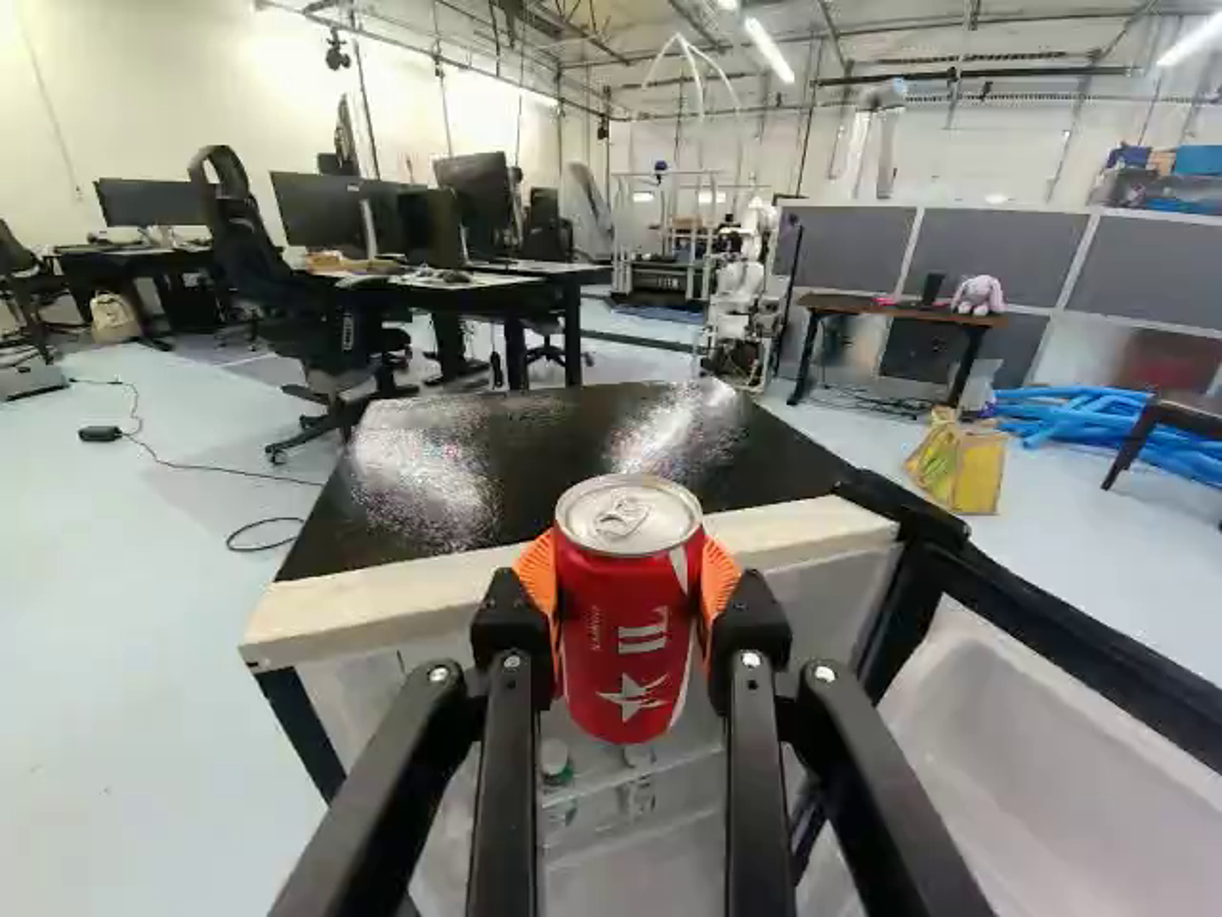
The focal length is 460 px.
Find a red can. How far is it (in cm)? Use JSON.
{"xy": [629, 667], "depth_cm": 17.0}
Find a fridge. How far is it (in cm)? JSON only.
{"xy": [527, 455], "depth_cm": 44.2}
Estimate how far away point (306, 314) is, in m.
1.732
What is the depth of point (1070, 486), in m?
2.133
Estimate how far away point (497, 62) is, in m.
5.738
